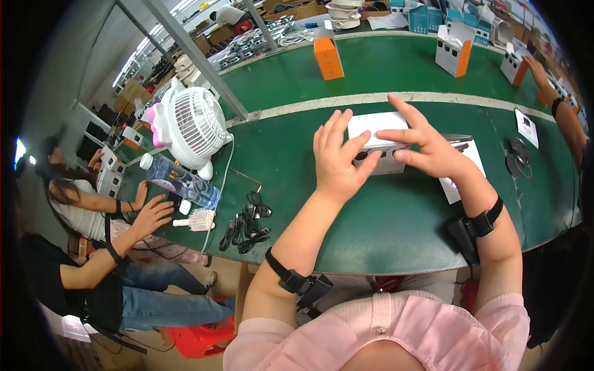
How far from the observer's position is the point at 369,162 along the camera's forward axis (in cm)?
25.7

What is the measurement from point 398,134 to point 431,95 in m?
0.300

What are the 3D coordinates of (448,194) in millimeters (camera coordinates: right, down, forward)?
(267, 12, 282)

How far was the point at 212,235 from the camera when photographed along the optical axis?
438 millimetres

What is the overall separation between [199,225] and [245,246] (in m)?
0.158

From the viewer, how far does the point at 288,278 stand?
275 millimetres

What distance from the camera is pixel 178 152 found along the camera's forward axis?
1.170 feet

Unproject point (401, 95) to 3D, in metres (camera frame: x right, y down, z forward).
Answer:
(0.253, -0.244, 0.415)

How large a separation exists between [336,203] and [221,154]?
402 millimetres

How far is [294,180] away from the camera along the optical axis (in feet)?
1.357

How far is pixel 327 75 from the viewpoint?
1.657 ft

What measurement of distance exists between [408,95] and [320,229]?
1.360ft

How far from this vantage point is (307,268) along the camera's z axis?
11.68 inches

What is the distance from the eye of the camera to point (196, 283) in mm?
1016

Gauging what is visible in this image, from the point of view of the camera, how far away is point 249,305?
0.833 feet

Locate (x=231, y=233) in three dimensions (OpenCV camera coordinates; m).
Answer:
(-0.172, 0.107, 0.410)

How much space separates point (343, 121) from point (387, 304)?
0.922ft

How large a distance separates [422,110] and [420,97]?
4.2 centimetres
